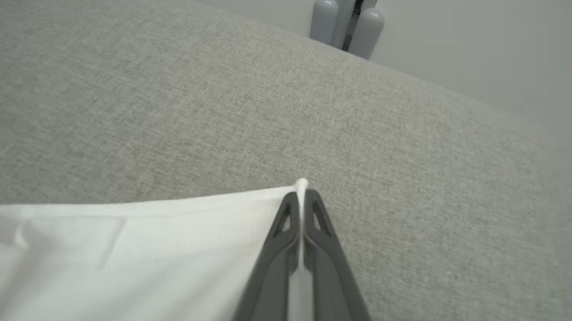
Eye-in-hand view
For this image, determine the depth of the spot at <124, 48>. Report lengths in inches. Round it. 6 inches.
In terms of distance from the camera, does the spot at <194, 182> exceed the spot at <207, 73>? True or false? False.
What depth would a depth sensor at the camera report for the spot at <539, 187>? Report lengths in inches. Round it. 5 inches.
